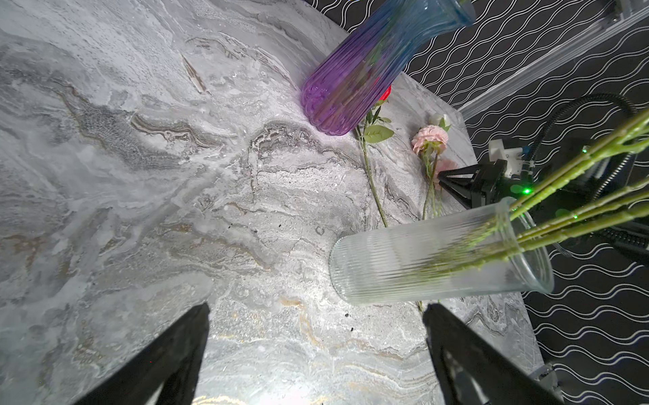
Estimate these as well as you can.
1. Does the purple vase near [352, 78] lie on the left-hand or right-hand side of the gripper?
Right.
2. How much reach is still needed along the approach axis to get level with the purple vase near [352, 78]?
266 mm.
